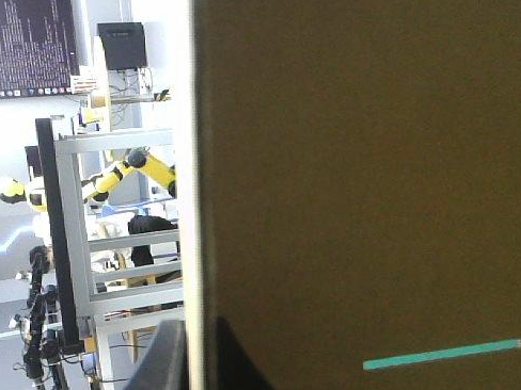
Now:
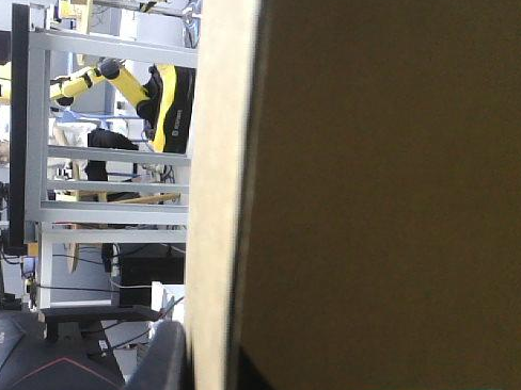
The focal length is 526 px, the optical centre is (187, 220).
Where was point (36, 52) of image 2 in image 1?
[64, 158]
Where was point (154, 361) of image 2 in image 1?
on the gripper
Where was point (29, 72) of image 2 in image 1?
[60, 178]
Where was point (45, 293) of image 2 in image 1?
[108, 387]
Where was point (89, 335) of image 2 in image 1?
out of view
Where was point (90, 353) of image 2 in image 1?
out of view
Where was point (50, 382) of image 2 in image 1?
out of view
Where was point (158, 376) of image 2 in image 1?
on the gripper
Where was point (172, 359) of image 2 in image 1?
on the gripper
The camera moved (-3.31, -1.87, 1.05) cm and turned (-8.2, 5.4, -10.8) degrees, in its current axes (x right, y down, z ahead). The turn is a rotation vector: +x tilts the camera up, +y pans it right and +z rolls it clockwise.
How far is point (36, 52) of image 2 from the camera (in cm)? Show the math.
Same point in image 1: (64, 158)
Lens distortion: small
With the camera's turn undone = (64, 158) rotated by (8.2, -5.4, 10.8) degrees = (28, 49)
Shift in x = 28 - 36 = -8 px, too small to triangulate
Depth by eye ≈ 183.9 cm
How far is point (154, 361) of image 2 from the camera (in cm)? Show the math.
Same point in image 1: it moves with the camera, so can't triangulate
Depth by eye ≈ 9.5 cm
